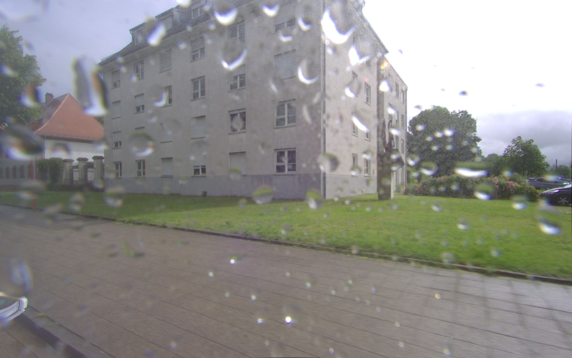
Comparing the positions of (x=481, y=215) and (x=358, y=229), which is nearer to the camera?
(x=358, y=229)

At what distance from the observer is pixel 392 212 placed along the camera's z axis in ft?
36.1

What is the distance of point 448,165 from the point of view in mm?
61821

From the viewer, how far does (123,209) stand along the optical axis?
12.7 m

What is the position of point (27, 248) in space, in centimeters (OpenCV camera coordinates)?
(-570, 135, 645)

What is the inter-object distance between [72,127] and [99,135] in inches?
131

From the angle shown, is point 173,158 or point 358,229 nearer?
point 358,229

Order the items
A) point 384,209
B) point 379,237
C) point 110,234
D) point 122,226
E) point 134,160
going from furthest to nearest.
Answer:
point 134,160 → point 384,209 → point 122,226 → point 110,234 → point 379,237

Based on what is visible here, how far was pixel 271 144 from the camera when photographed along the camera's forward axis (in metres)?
17.7

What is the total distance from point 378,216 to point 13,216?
14.2 meters

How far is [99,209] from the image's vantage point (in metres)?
12.5

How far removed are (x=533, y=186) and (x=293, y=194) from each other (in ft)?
50.4

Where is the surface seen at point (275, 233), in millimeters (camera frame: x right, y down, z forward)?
(-265, 1104, 6895)

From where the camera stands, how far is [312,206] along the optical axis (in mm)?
12699

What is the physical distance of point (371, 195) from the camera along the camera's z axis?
65.9 ft

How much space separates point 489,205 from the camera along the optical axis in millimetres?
14322

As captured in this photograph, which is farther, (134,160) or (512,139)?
(512,139)

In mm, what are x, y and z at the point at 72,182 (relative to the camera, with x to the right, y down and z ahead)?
(-24543, -182, 33579)

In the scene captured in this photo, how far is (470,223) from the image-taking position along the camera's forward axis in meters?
8.22

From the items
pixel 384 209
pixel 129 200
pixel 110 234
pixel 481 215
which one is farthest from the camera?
pixel 129 200

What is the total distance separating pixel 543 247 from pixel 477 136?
73.4 m

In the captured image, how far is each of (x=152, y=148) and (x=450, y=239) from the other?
78.1 feet

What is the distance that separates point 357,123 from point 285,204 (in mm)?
9982
